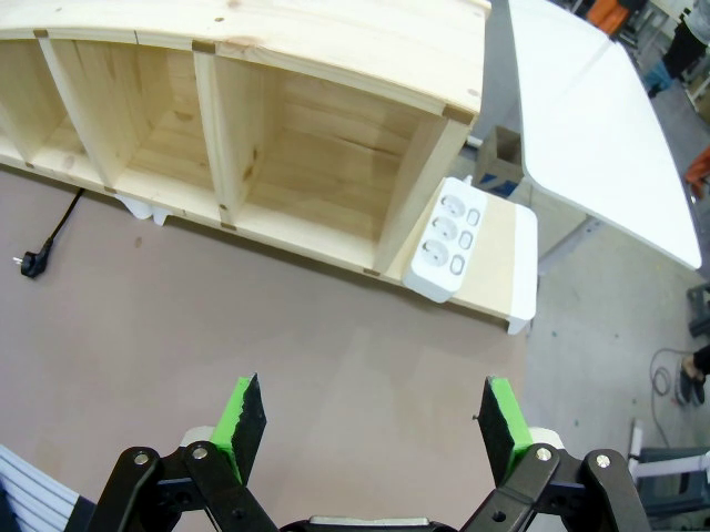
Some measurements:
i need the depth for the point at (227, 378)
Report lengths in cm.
47.4
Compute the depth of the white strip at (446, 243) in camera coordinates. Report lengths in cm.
50.9
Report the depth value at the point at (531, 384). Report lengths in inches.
60.1
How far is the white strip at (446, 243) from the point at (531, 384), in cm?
128.7
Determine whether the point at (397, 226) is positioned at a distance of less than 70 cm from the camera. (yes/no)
yes
